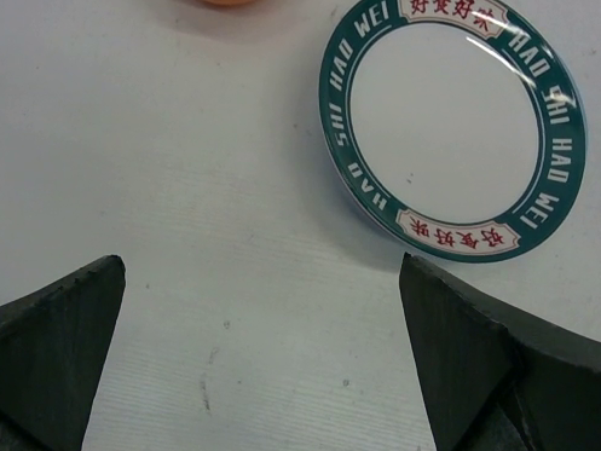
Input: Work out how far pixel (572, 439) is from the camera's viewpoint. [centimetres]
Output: 6.6 cm
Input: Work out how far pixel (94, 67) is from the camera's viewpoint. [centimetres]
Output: 34.4 cm
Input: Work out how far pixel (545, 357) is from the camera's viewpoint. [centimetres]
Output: 7.6 cm
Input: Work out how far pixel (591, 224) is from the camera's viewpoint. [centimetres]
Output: 36.7 cm
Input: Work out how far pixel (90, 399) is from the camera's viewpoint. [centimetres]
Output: 12.7 cm
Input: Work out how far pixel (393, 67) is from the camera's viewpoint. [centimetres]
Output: 33.5 cm
